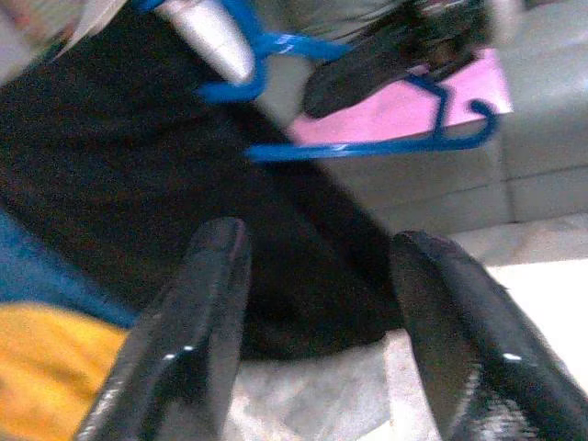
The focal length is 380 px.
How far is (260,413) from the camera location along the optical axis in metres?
0.985

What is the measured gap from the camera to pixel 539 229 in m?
0.952

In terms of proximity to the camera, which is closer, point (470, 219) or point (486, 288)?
point (486, 288)

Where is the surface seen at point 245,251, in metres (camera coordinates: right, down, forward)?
(-0.012, 0.007, 0.087)

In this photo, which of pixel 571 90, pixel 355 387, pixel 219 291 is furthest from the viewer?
pixel 355 387

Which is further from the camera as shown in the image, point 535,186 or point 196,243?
point 535,186

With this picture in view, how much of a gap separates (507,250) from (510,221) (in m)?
0.092

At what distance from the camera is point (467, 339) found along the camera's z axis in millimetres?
60

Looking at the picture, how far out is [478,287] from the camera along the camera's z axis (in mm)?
64

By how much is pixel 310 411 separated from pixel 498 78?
89.6 centimetres

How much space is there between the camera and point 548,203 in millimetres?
872

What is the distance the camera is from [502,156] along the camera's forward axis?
0.793 meters

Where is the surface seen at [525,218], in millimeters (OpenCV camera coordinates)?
(571, -7, 915)

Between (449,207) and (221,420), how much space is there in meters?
0.934

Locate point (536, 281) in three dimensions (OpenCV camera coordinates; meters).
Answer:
(0.582, 0.147, 0.890)

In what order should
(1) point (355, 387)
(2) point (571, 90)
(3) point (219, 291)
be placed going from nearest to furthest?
1. (3) point (219, 291)
2. (2) point (571, 90)
3. (1) point (355, 387)

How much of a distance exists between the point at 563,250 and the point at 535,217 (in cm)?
10.9

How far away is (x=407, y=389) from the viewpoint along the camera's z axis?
857 millimetres

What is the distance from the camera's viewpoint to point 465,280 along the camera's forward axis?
2.61 inches

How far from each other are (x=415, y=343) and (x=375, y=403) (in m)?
0.895

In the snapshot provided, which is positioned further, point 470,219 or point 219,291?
point 470,219

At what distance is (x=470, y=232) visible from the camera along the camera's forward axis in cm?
98.6

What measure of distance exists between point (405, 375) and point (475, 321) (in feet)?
3.024
